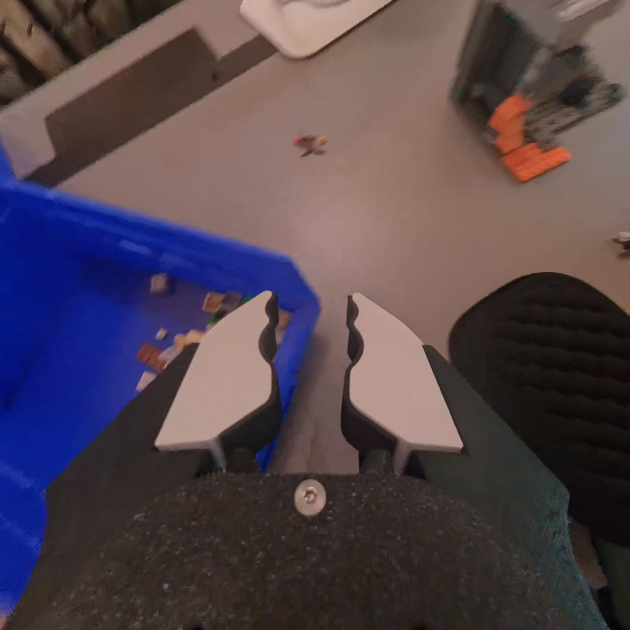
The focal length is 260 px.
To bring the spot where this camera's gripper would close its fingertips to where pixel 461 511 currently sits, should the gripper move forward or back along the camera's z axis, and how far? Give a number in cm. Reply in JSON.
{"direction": "back", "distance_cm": 9.6}

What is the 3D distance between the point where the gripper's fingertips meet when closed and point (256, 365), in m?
0.068

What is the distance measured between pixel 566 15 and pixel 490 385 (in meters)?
0.251

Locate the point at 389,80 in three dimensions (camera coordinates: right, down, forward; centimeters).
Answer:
(8.6, -27.2, 30.6)

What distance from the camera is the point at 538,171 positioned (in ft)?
0.813

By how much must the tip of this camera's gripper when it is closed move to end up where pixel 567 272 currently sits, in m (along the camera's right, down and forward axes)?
(0.218, -0.027, 0.083)

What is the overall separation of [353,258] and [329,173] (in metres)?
0.105

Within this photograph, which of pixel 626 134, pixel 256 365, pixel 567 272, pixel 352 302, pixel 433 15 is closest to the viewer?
pixel 256 365

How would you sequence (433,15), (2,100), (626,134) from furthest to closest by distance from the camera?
1. (2,100)
2. (433,15)
3. (626,134)

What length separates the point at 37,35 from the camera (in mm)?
1691

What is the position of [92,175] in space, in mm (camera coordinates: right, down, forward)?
(-285, -179, 339)

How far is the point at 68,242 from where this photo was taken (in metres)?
0.274

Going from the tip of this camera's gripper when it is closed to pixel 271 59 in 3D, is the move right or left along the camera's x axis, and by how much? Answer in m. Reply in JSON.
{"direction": "left", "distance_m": 0.055}

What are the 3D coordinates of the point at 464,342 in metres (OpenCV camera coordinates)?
(0.118, 0.022, 0.209)

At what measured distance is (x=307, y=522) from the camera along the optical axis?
0.150 ft

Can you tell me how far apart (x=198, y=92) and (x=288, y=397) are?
16.01 inches

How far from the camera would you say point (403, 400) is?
0.073 metres

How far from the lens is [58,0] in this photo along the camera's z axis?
5.563 feet

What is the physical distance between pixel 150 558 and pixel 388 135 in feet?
1.167

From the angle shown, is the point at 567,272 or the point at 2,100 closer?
the point at 567,272

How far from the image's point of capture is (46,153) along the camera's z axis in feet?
1.184

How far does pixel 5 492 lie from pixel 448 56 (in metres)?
0.566

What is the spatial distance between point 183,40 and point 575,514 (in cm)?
66.8

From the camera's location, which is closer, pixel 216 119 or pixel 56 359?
pixel 56 359

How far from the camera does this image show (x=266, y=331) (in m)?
0.098

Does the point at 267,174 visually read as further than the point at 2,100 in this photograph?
No

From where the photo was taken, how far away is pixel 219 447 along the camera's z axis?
6.2 cm
